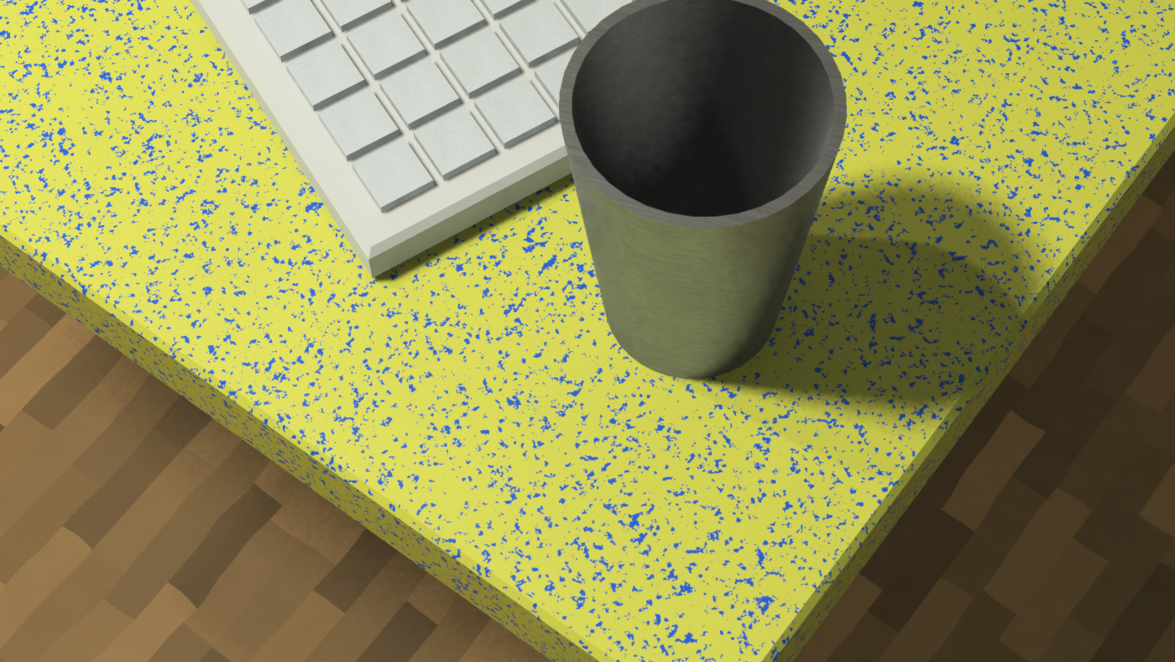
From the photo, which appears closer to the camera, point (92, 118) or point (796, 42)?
point (796, 42)

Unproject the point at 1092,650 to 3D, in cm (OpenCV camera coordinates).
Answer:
(28.1, 17.8, 127.8)

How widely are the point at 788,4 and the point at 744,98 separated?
0.097 m

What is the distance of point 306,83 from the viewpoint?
62.8cm

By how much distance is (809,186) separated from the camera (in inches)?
20.45

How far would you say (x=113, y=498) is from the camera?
4.361 feet

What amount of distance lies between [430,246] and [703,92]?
3.66 inches

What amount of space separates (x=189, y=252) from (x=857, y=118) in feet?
0.616

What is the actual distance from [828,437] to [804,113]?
90 millimetres

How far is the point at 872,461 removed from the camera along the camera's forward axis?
0.591 meters

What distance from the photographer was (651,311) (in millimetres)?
566

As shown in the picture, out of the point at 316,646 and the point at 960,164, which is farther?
the point at 316,646

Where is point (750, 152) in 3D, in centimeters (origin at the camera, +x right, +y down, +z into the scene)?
(4.2, -4.5, 58.6)

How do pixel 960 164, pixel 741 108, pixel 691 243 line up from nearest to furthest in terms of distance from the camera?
1. pixel 691 243
2. pixel 741 108
3. pixel 960 164

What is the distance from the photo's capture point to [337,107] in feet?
2.047

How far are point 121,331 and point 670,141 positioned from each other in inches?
6.28

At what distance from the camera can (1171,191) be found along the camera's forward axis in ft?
4.648

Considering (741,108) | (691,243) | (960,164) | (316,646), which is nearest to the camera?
(691,243)

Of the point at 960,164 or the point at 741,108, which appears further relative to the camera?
the point at 960,164

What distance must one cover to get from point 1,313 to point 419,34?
812 millimetres

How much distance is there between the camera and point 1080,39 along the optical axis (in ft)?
2.139

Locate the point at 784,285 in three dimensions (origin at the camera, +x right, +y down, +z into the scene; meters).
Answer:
(0.049, -0.011, 0.572)

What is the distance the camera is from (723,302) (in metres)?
0.556
